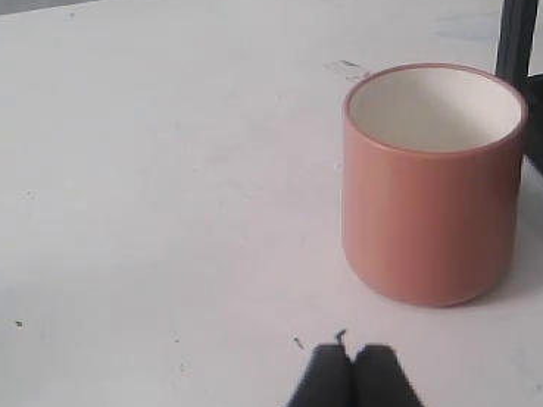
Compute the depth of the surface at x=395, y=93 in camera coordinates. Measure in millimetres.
Roughly 353 mm.
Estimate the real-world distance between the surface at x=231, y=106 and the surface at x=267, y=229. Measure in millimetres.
I get 147 mm.
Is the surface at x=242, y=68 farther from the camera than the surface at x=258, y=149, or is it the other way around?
Farther: the surface at x=242, y=68
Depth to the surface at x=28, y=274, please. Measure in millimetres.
The depth is 387 mm.
